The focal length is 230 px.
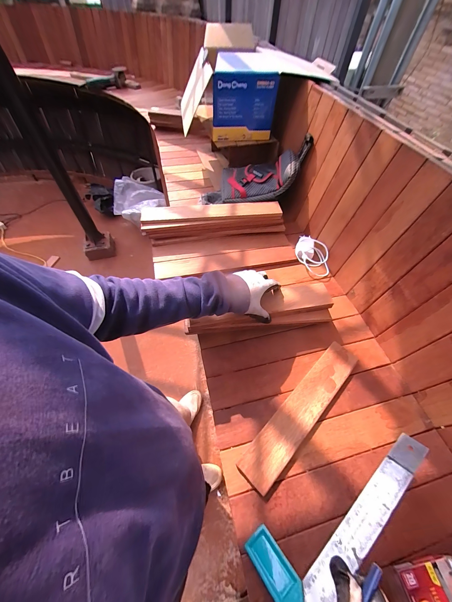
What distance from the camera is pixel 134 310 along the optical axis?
37.5 centimetres

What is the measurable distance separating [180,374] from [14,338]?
4.032ft

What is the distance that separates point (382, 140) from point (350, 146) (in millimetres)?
88

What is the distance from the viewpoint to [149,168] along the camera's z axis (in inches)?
82.34

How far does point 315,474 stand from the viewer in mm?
407

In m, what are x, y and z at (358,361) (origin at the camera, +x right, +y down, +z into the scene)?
(0.298, 0.137, 0.523)

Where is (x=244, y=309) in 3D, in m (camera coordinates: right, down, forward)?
(0.035, 0.016, 0.442)

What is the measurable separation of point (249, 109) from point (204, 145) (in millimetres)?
484

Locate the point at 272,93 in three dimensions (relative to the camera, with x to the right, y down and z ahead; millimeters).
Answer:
(138, -618, 690)

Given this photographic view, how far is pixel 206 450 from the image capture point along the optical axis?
1.136 meters

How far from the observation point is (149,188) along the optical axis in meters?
1.898

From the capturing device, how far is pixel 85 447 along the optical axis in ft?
0.598

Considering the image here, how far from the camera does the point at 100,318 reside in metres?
0.337

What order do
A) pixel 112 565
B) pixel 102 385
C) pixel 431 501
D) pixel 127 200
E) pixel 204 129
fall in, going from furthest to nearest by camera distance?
pixel 127 200, pixel 204 129, pixel 431 501, pixel 102 385, pixel 112 565

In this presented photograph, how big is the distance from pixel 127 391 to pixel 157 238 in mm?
538

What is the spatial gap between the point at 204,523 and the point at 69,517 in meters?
1.131

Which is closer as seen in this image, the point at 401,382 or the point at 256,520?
the point at 256,520

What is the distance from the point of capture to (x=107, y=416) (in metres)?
0.213

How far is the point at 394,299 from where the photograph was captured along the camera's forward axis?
0.511 m

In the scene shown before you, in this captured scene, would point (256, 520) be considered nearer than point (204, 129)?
Yes

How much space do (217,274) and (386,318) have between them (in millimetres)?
411

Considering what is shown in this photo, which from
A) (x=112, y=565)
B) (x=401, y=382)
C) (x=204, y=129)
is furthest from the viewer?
(x=204, y=129)
